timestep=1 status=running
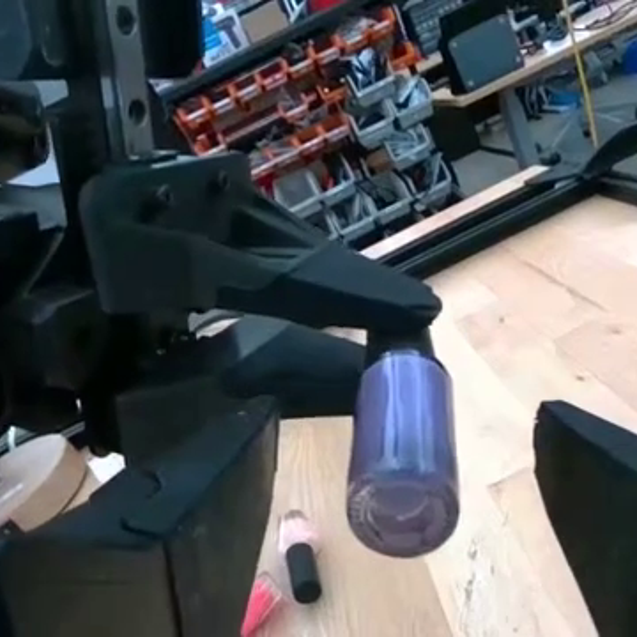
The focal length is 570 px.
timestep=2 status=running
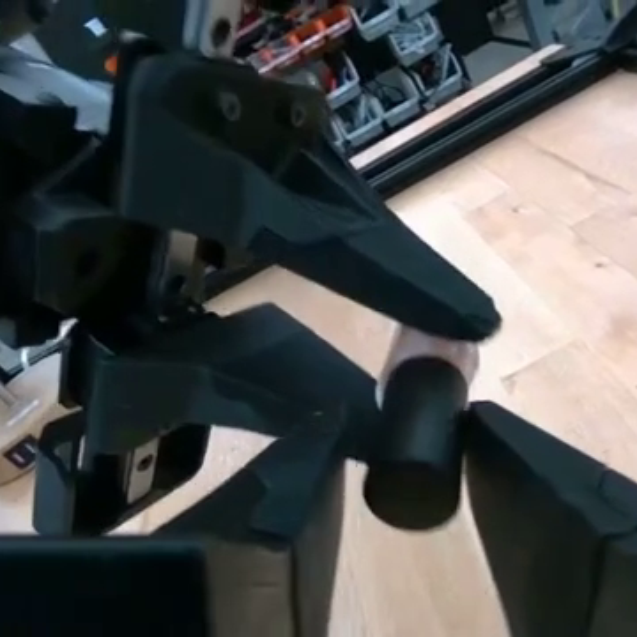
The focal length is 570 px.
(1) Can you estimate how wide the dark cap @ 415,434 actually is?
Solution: Looks like 0.014 m.
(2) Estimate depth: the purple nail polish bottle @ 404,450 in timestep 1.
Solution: Estimated at 0.085 m.
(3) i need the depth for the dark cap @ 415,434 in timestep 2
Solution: Looks like 0.092 m.
